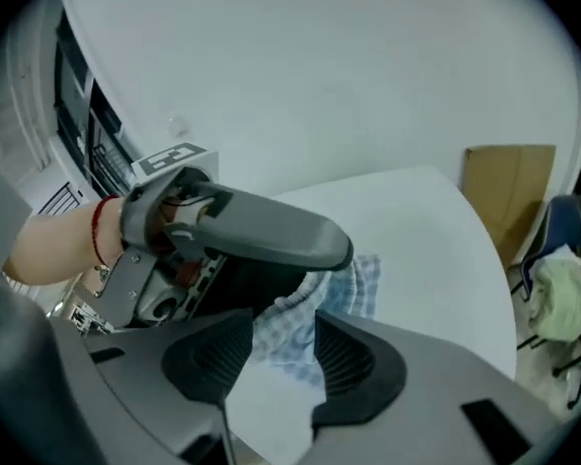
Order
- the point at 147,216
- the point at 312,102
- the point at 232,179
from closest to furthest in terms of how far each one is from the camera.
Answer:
the point at 147,216 < the point at 312,102 < the point at 232,179

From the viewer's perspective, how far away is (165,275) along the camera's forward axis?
9.3 cm

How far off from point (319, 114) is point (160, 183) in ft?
1.68

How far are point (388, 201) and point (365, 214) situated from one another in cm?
6.1

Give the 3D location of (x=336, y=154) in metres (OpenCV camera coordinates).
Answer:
(0.164, -0.278, 0.506)

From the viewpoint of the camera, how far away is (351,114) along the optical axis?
0.40 meters

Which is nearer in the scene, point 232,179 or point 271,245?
point 271,245

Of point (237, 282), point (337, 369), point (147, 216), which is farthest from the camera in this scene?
point (237, 282)

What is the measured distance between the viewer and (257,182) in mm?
675

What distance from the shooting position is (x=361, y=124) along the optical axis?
410 mm

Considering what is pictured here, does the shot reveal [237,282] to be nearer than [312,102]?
Yes

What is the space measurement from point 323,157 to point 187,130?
637mm

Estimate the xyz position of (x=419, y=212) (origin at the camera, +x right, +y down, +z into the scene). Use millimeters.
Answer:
(231, -37, 229)

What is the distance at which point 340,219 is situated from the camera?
31.9cm

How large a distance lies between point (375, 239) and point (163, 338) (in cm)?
27.7

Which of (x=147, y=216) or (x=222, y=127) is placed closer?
(x=147, y=216)

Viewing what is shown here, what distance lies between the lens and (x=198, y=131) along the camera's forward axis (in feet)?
1.81

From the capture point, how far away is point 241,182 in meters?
0.69

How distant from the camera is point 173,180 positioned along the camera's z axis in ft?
0.31

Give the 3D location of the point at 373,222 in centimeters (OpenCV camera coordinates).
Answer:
(15.5, -1.8, 26.7)

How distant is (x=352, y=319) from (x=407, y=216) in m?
0.26

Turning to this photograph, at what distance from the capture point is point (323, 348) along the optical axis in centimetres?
6.2

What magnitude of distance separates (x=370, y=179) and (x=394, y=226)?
203 mm
